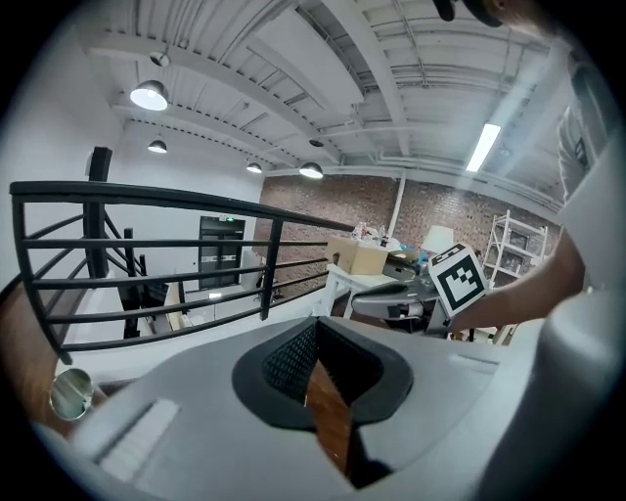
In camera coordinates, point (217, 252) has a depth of 5.8 m.
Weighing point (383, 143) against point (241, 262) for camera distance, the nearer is point (383, 143).
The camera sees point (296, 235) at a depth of 5.1 m.
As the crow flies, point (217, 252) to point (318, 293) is 5.9 m.
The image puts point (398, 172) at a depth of 3.0 m.
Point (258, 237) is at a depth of 6.5 m.
